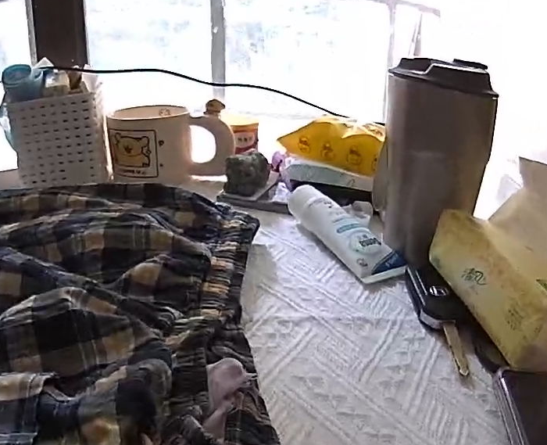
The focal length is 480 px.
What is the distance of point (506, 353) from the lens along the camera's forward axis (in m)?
0.26

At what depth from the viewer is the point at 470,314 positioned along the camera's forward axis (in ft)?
1.00

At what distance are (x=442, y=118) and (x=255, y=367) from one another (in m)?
0.22

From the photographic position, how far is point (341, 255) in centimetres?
37.1

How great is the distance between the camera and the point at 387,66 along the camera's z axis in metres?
2.12

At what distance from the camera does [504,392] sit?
0.23 meters

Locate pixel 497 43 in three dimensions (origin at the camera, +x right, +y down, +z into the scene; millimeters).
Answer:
(980, -810, 1806)

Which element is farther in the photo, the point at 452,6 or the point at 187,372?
the point at 452,6

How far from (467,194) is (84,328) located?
0.28 m

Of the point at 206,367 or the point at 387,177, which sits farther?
the point at 387,177

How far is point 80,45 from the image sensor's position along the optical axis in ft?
1.84

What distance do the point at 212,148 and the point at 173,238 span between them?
22.8 centimetres

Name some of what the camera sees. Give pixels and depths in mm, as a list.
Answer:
- bear mug [154,144]: 494 mm
- tube [342,232]: 381 mm
- steel tumbler [435,156]: 339 mm
- tissue pack [513,287]: 264 mm
- white basket [60,130]: 457 mm

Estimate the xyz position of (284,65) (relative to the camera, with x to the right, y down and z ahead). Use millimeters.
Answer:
(78, -693, 2050)

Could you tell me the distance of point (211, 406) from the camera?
0.620 ft

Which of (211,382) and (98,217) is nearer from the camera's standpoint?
(211,382)

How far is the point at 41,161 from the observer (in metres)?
0.46

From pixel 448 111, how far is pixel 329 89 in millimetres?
1890
